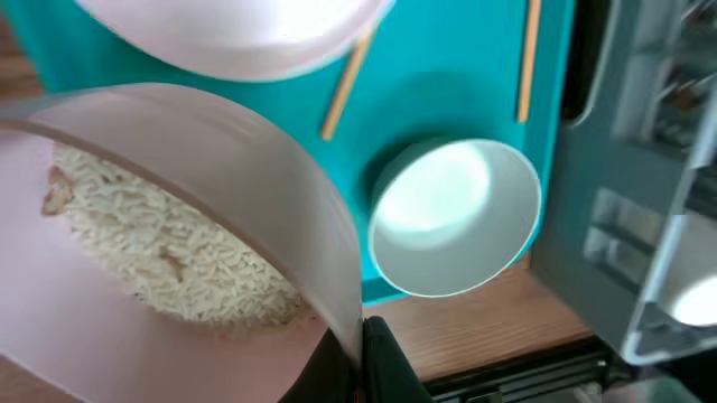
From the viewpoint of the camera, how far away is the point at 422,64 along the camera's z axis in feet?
0.762

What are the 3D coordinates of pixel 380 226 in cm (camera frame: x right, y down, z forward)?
(1.5, 1.8, 26.9)

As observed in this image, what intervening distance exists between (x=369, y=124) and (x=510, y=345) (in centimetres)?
30.0

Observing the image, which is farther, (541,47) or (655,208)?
(541,47)

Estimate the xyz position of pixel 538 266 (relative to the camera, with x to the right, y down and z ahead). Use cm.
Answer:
(16.1, 5.8, 32.6)

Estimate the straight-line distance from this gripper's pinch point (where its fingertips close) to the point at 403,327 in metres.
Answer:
0.268

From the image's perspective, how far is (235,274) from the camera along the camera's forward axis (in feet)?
0.427

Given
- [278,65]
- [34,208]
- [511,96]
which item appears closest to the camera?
[34,208]

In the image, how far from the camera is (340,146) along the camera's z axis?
246mm

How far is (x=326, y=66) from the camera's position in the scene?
221 millimetres

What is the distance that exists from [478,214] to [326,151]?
0.130m

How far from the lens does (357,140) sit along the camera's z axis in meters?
0.246

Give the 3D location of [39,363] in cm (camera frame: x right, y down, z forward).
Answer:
(-9.9, 5.0, 11.1)

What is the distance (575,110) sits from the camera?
24.9cm

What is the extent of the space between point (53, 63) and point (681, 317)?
414mm

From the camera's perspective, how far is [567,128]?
10.18 inches

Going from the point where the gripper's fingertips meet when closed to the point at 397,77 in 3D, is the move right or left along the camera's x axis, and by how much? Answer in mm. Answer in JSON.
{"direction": "right", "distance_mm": 25}

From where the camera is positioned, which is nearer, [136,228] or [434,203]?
[136,228]

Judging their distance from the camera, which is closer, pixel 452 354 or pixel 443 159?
pixel 443 159

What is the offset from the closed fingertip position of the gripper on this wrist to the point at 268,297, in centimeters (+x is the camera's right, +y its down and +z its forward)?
(-3.3, 0.1, 3.9)

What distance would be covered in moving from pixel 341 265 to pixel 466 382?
380 millimetres

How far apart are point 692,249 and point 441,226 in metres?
0.163

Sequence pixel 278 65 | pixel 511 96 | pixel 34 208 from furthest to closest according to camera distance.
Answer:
1. pixel 511 96
2. pixel 278 65
3. pixel 34 208

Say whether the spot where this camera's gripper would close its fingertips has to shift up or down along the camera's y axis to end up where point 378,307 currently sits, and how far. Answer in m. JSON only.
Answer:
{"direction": "down", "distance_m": 0.060}

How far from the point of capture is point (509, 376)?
15.62 inches

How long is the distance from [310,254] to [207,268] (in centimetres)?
7.1

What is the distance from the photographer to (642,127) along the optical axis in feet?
0.699
